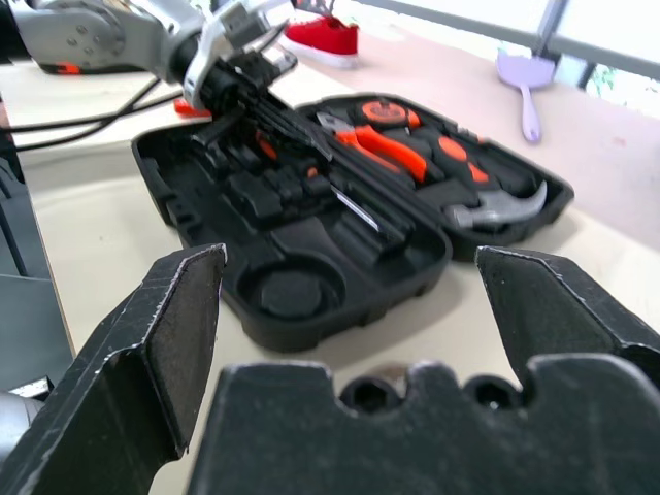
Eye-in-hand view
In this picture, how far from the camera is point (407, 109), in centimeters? 43.3 cm, roughly.
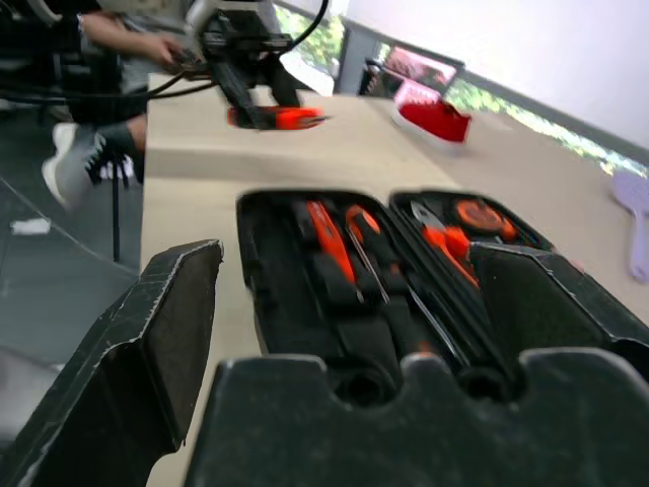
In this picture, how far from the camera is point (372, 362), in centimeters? 24.0 cm, roughly.
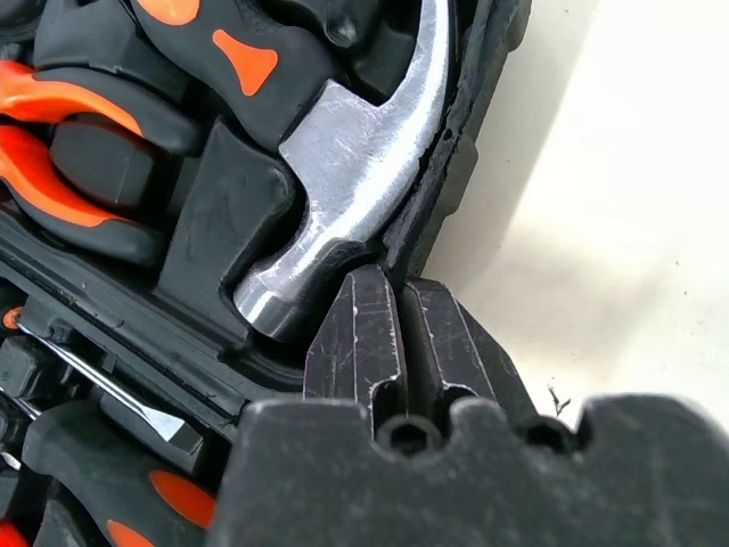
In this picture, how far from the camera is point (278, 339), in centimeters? 11.6 cm, roughly.
